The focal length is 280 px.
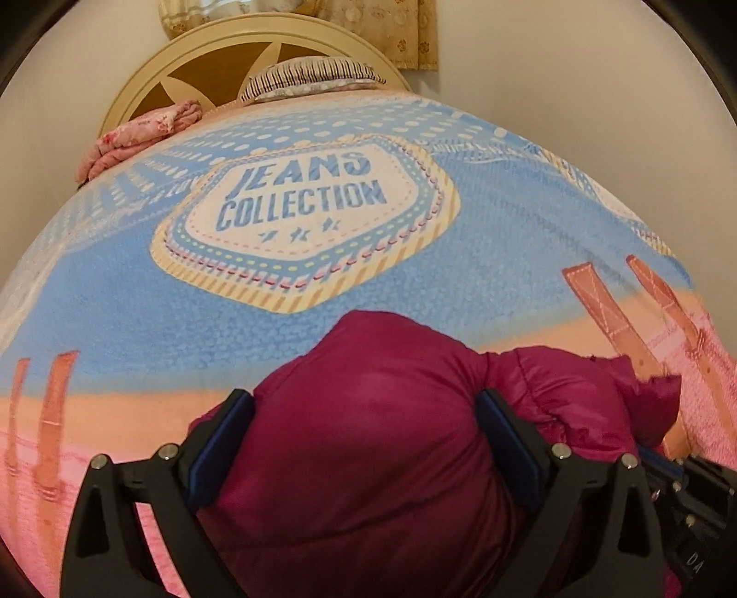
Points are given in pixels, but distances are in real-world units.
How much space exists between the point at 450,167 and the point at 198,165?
1.289 feet

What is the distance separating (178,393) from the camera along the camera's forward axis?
13.0 cm

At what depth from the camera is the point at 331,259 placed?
0.647 feet

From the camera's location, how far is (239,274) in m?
0.19

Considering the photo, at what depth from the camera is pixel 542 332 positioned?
15.1 centimetres

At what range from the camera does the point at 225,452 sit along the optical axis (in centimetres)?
7.7

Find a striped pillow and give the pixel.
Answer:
[313, 76]

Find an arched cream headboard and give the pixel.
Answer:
(221, 50)

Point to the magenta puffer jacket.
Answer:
(368, 414)

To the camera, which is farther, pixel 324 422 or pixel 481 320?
pixel 481 320

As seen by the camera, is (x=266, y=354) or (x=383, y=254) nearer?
(x=266, y=354)

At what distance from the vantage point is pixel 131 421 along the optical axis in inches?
4.55

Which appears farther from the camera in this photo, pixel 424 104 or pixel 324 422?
pixel 424 104

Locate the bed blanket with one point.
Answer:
(115, 294)

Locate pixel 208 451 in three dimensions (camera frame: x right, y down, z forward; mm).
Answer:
(-45, 41, 67)

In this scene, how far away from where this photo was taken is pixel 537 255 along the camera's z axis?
0.20m

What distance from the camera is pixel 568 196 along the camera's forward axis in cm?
27.2

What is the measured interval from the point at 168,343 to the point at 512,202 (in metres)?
0.33

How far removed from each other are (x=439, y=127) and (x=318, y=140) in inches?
9.09

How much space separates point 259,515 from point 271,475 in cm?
1.5

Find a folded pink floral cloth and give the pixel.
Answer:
(137,134)

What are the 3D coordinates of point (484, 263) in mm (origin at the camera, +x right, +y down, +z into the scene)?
(92, -36, 191)
